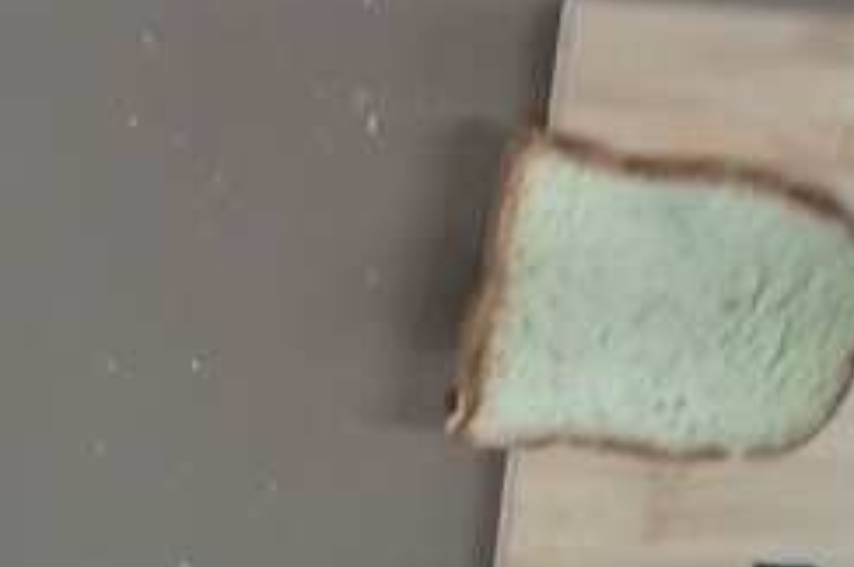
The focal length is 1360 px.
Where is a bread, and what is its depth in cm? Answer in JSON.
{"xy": [673, 306], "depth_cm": 46.7}
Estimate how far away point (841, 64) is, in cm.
47.0
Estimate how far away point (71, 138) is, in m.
0.457
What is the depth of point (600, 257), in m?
0.458
